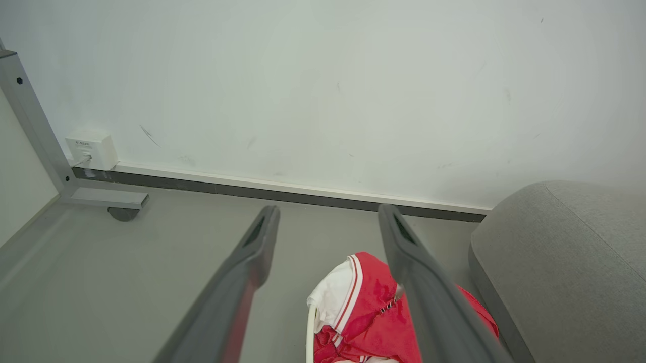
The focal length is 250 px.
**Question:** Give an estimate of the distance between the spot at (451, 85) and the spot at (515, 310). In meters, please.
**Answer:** roughly 0.525 meters

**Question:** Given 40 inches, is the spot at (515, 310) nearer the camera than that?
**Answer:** yes

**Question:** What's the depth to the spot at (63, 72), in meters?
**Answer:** 0.543 meters.

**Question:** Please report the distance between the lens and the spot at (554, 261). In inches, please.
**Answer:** Around 17.0 inches.

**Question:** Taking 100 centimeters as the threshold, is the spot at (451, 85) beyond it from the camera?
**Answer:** no

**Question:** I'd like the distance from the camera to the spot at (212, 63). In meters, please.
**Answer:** It's 0.553 meters away.

